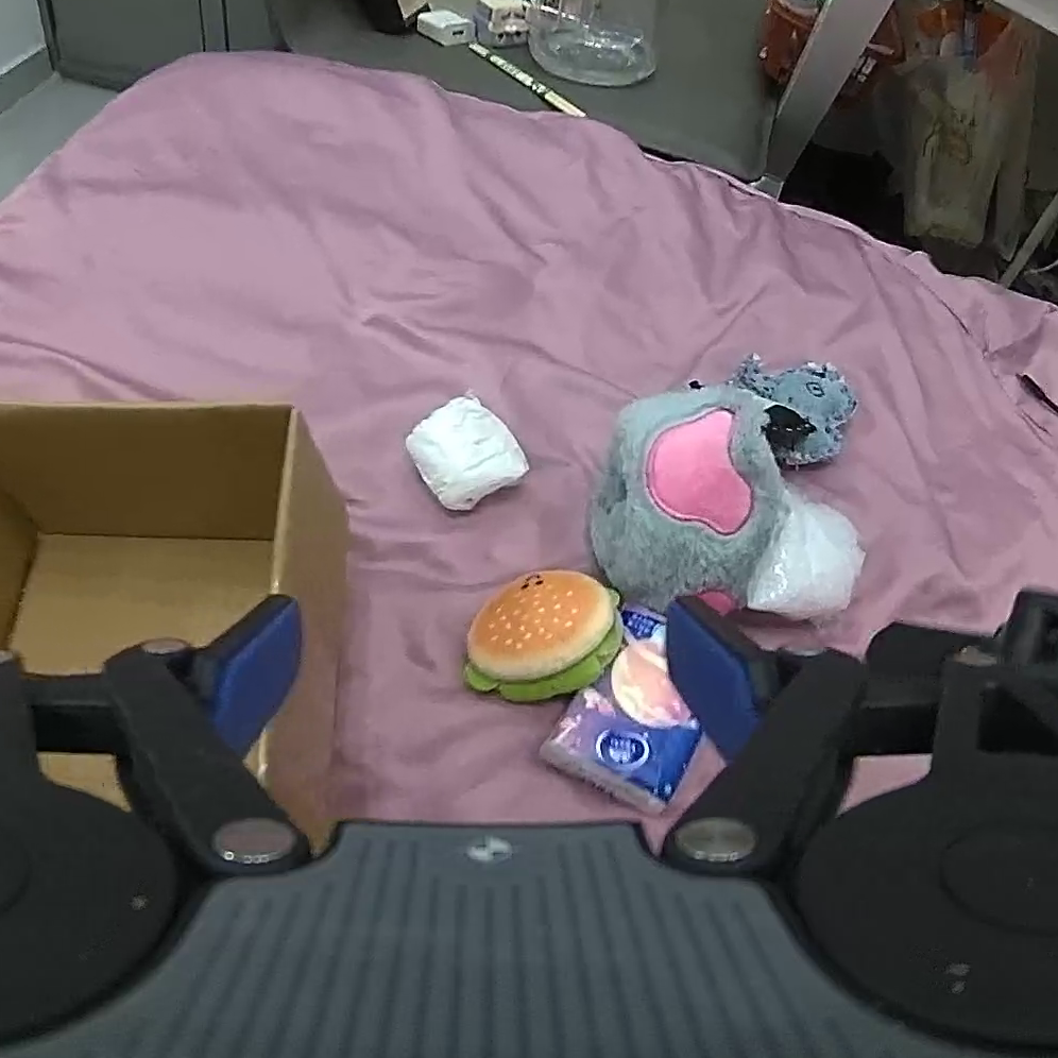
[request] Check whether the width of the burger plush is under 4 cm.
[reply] no
